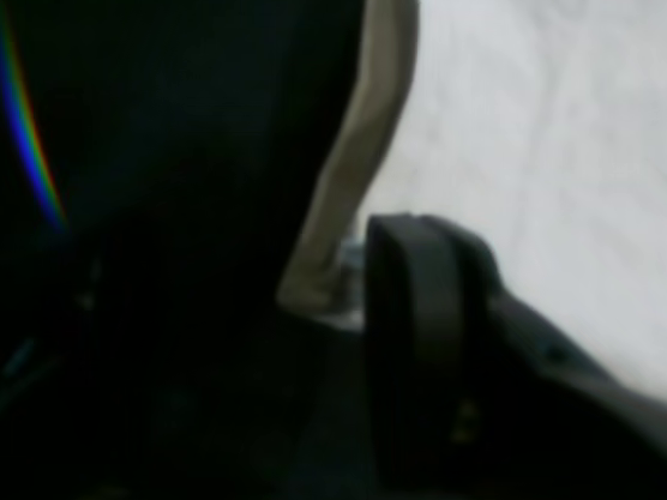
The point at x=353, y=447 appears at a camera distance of 12.3 cm.
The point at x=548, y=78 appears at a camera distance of 14.9 cm.
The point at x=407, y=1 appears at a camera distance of 13.5 cm.
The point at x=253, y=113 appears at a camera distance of 12.1 cm.
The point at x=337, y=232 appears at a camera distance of 12.5 cm.
